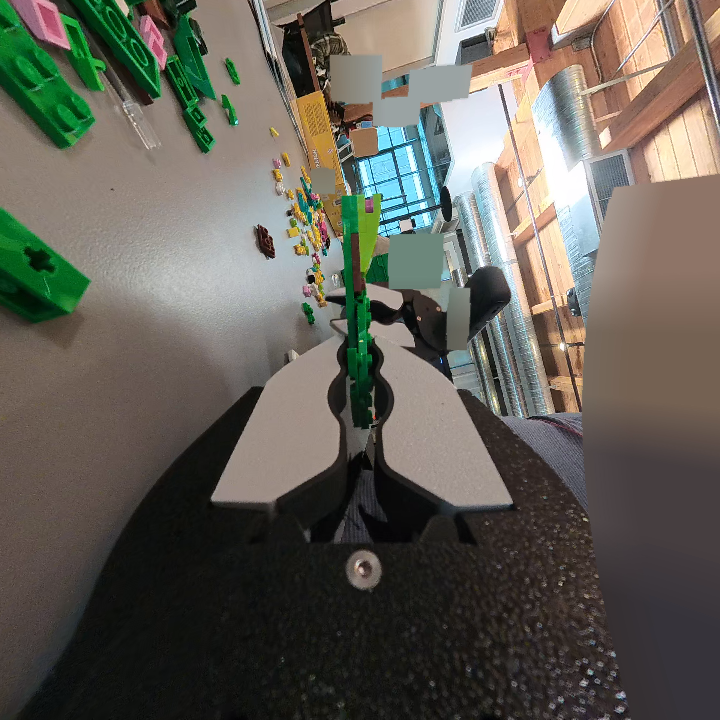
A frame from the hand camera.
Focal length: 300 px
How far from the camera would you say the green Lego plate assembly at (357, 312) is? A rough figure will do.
4 inches.
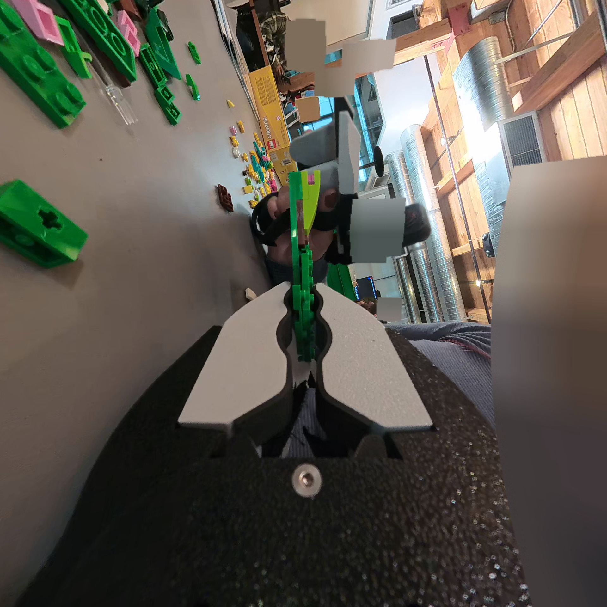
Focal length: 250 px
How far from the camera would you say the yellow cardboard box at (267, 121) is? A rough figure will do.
24 inches.
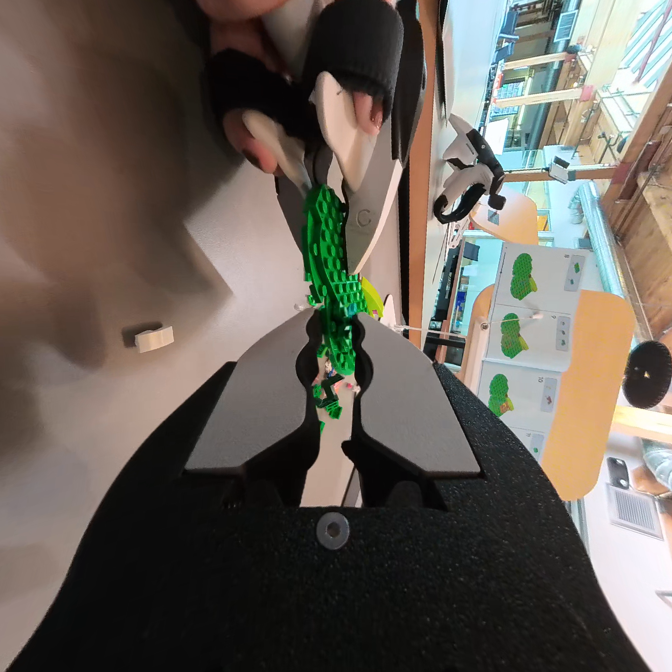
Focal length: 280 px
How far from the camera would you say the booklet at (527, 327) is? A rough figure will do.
18 inches.
